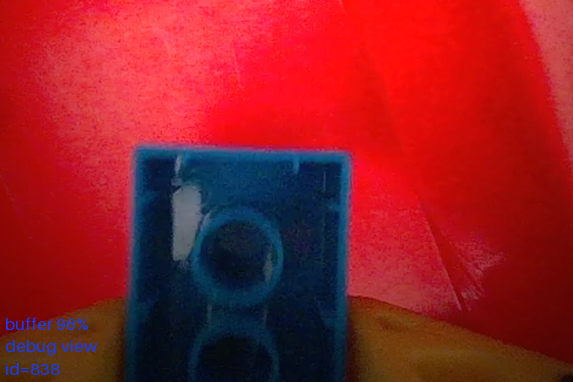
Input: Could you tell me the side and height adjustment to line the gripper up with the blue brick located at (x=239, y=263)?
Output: right by 0.0 cm, up by 1.5 cm
